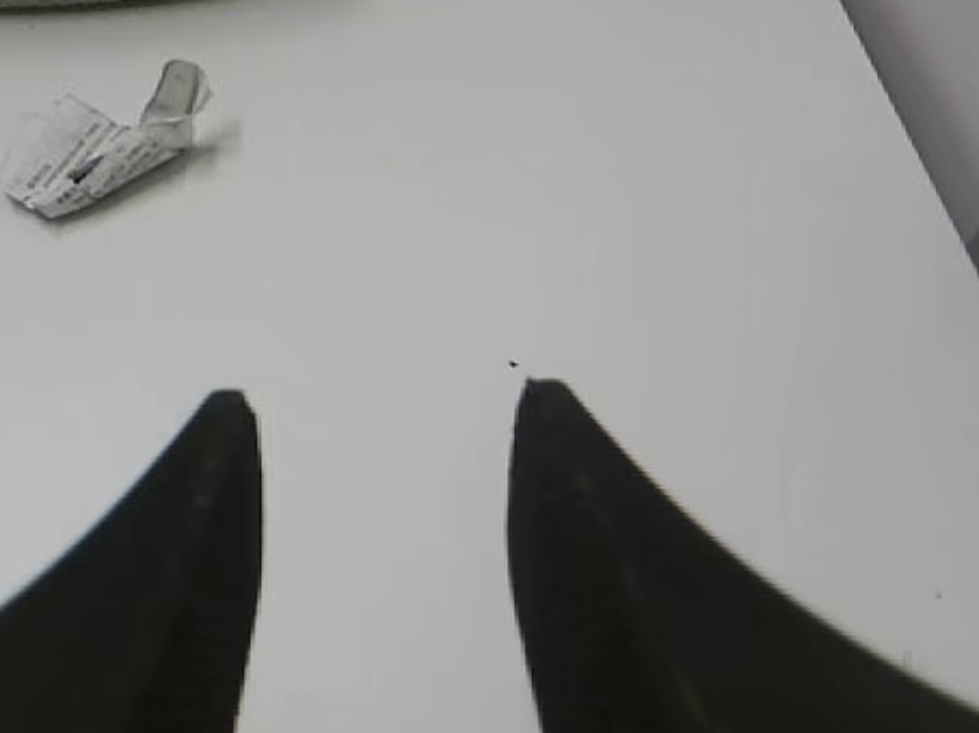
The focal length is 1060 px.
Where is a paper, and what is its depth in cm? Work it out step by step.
Location: (74, 156)
Edges: (5, 191), (207, 78)
Size in pixels = sqrt((207 - 5)^2 + (191 - 78)^2) = 231 px
True size: about 9.5 cm
Depth = focal length * true size / size in pixels = 1060 * 9.5 / 231 = 43.6 cm
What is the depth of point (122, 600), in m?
0.077
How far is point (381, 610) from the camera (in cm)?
33.4
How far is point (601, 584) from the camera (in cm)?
8.4
